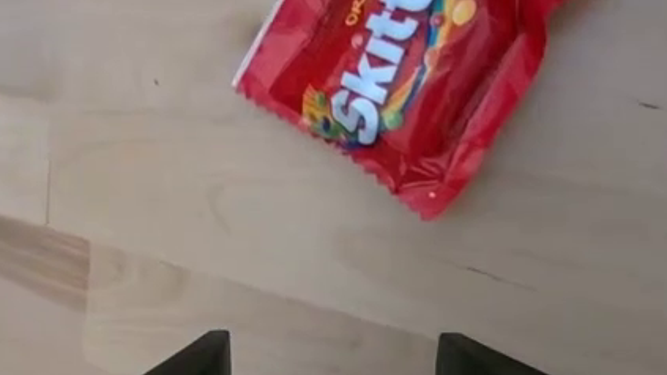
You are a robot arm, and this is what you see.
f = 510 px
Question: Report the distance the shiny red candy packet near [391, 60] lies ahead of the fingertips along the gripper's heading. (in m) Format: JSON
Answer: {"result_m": 0.03}

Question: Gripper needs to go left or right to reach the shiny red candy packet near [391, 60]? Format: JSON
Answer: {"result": "right"}

